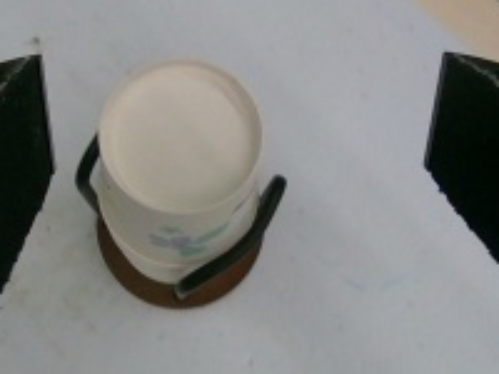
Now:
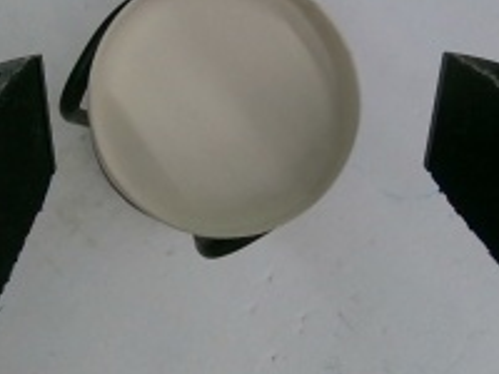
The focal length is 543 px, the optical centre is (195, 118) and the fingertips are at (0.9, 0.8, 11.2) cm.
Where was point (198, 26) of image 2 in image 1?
[166, 97]
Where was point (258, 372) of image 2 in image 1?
out of view
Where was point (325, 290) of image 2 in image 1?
[302, 372]
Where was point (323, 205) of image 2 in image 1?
[291, 291]
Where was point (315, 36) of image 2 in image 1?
[243, 107]
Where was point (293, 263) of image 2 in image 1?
[270, 346]
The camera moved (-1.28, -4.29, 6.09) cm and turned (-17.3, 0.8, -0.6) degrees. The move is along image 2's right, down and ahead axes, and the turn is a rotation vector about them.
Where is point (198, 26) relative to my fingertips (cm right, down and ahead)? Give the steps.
Same point in image 1: (166, 97)
Lens distortion: small
With the camera's turn undone = (166, 97) rotated by (17.3, -0.8, 0.6) degrees = (157, -75)
Parallax in y = -75 - 26 = -101 px
Pixels from centre = -75 - 118 = -193 px
Depth = (focal length × move down - pixels from centre × move ahead) / parallax = (543 × (-4.29) - (-193) × 6.09) / (-101) = (-2329.47 - (-1175.37)) / (-101) = -1154.1 / (-101) = 11.4 cm
Right of the camera = (x - centre x) × depth / focal length = (198 - 195) × 11.4 / 543 = 0.1 cm
Down from the camera = (y - centre y) × depth / focal length = (26 - 118) × 11.4 / 543 = -1.9 cm
From the fingertips = (right, down, depth) - fingertips = (0.1, -1.9, 11.4) - (0.9, 0.8, 11.2) = (-0.8, -2.7, 0.2) cm
Would closing now pinch that exact spot? no
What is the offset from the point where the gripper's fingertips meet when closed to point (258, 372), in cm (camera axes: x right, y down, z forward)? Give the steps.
Same point in image 1: out of view, so can't triangulate
Depth by eye ≈ 28.8 cm
Right of the camera = (x - centre x) × depth / focal length = (258 - 195) × 28.8 / 543 = 3.3 cm
Down from the camera = (y - centre y) × depth / focal length = (372 - 118) × 28.8 / 543 = 13.5 cm
From the fingertips = (right, down, depth) - fingertips = (3.3, 13.5, 28.8) - (0.9, 0.8, 11.2) = (2.4, 12.7, 17.6) cm
Would closing now pinch that exact spot? no
